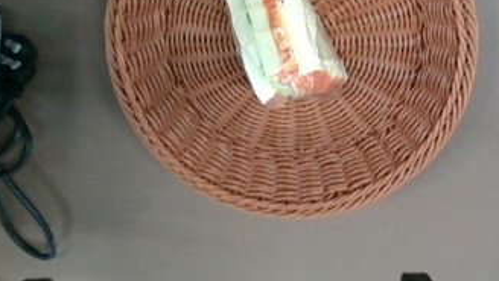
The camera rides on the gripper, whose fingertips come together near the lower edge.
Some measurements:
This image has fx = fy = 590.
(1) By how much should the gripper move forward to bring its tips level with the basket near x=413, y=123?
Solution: 33.9 cm.
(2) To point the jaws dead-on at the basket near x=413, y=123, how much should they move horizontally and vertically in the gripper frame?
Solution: Right: 10.2 cm, down: 3.8 cm.
